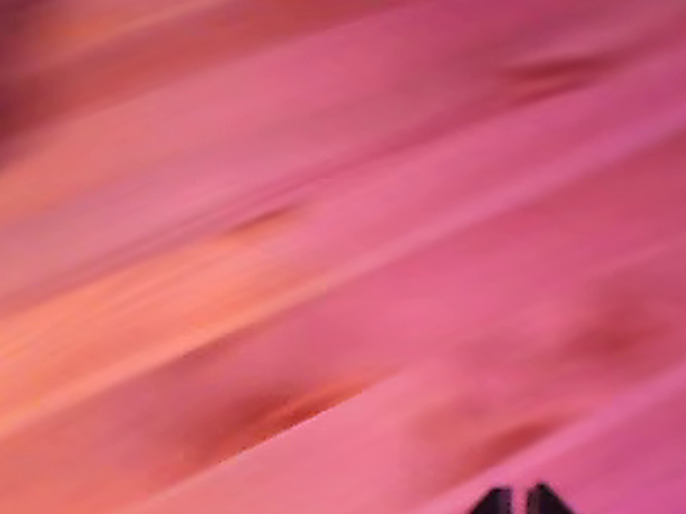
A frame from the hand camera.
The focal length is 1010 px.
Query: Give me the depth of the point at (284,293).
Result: About 14.4 inches.
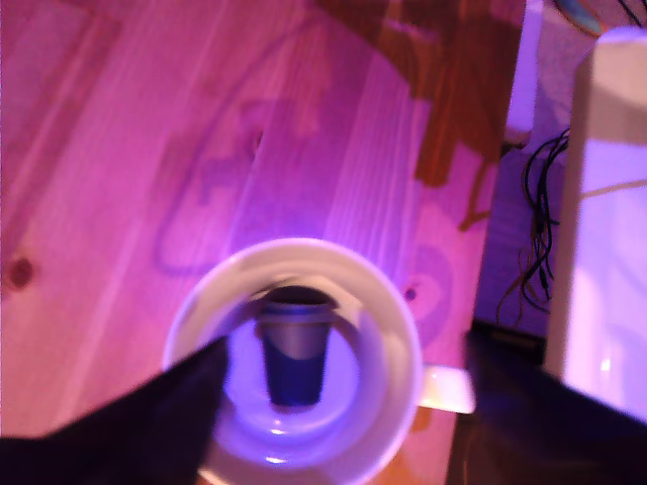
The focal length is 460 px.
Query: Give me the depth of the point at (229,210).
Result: About 9.6 inches.
